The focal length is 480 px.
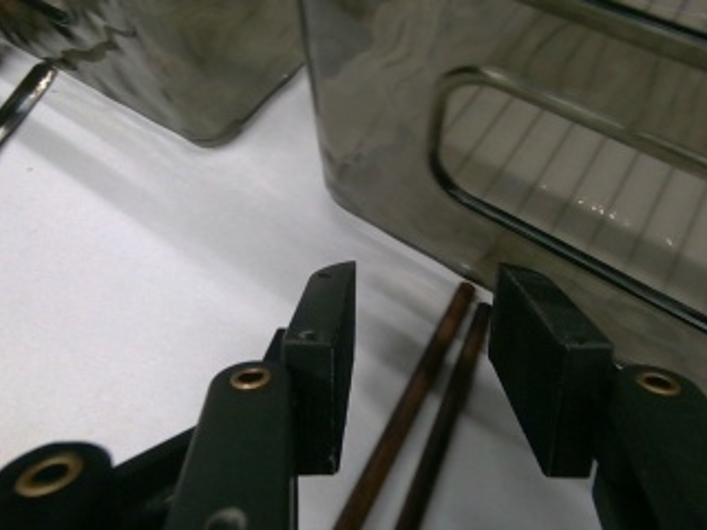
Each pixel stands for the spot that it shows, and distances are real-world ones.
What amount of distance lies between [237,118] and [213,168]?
17 mm

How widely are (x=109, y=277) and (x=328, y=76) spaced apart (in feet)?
0.268

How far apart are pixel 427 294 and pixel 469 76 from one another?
0.062 m

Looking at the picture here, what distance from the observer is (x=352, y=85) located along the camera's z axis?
91 millimetres

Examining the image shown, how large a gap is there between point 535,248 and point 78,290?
0.115 m

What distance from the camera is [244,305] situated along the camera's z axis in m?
0.125

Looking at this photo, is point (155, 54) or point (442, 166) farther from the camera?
point (155, 54)

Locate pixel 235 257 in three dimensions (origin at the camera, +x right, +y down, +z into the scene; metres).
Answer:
(-0.032, -0.002, 0.132)

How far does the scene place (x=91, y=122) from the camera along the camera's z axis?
0.521 ft

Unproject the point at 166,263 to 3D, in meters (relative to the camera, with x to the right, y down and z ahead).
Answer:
(-0.050, 0.000, 0.132)

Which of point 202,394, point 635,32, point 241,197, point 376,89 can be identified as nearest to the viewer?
point 635,32

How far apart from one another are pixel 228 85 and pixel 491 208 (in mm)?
87

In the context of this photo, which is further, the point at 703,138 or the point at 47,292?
the point at 47,292

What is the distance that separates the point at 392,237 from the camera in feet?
0.431

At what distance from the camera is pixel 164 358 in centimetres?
12.0

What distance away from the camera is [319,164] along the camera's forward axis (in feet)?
0.475

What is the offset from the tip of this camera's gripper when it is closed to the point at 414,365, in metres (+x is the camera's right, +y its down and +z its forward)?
(0.000, 0.017, 0.003)

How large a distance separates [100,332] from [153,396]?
0.023 metres

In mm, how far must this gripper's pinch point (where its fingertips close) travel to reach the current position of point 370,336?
17

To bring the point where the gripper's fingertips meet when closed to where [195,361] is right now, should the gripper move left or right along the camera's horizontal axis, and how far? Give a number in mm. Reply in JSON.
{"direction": "left", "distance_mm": 53}

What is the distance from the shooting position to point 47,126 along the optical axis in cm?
15.9

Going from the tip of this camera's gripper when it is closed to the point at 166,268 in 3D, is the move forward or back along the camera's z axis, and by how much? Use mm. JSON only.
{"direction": "forward", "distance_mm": 20}

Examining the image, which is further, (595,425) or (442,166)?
(442,166)

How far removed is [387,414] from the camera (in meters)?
0.110

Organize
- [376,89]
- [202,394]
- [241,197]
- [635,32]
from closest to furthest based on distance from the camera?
[635,32] → [376,89] → [202,394] → [241,197]

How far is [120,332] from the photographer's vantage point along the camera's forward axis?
12.4 centimetres

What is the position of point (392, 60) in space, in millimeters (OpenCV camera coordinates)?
(7, -34, 80)
